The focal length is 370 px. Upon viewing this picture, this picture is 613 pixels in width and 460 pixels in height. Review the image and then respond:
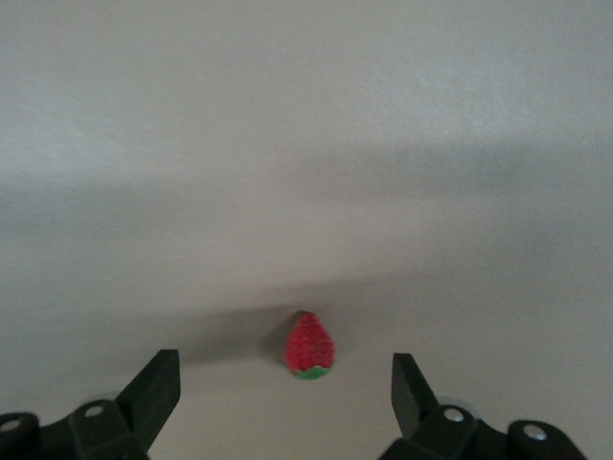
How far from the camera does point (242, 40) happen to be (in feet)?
0.63

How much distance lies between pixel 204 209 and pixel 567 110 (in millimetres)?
219

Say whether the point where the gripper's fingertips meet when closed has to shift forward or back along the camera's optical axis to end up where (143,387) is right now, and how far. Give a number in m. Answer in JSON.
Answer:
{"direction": "back", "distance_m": 0.044}

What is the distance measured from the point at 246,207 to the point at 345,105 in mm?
78

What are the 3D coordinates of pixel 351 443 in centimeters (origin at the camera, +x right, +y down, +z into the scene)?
(2.9, 14.1, 25.0)

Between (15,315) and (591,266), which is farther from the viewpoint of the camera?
(591,266)

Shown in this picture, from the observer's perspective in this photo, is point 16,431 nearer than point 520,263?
Yes

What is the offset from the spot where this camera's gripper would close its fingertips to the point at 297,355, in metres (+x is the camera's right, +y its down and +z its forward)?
(0.004, 0.004, 0.039)

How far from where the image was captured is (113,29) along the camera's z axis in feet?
0.60

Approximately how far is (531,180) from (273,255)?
16.2 cm

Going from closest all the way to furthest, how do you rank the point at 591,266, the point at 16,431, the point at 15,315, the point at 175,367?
1. the point at 16,431
2. the point at 175,367
3. the point at 15,315
4. the point at 591,266

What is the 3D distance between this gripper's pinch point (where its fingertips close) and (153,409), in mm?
58

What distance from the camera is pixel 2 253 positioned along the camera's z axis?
0.20m

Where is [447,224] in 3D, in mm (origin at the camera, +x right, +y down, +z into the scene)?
(84, -6, 224)

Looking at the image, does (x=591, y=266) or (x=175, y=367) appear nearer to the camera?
(x=175, y=367)

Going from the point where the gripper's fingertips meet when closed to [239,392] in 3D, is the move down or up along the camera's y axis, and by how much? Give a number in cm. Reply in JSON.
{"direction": "down", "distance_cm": 3.7}

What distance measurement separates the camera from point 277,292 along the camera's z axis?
22.2 centimetres

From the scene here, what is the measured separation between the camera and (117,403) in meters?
0.11

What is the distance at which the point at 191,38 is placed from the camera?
18.9 cm

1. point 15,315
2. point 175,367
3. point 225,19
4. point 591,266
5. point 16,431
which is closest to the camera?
point 16,431

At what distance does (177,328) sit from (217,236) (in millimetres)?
61

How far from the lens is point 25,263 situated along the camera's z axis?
204 mm

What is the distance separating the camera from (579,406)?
10.35 inches

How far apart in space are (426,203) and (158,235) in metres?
0.16

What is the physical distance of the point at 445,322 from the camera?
23.8cm

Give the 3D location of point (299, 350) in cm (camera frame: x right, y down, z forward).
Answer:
(-0.6, 6.4, 20.4)

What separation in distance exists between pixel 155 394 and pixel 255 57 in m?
0.16
